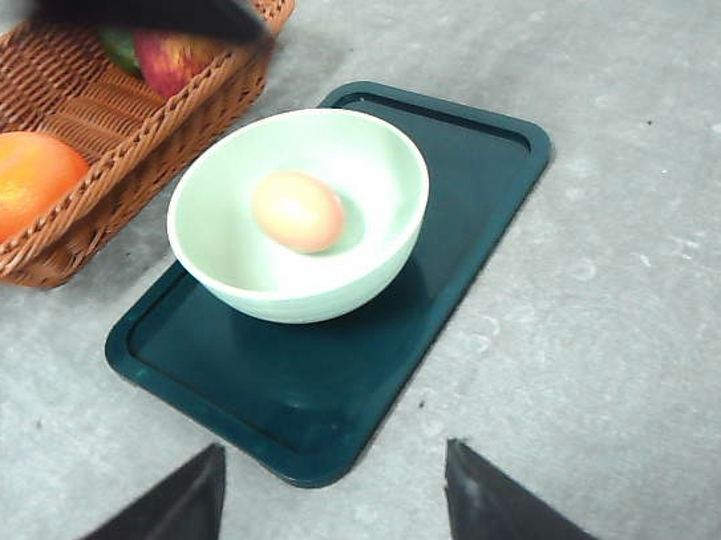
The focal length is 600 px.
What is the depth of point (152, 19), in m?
0.205
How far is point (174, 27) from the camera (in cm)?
20.3
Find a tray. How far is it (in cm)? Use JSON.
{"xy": [461, 198], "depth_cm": 36.4}
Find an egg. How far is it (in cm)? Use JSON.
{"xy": [296, 208], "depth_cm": 32.8}
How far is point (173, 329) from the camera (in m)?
0.342
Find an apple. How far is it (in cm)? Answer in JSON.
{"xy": [191, 55], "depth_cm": 39.2}
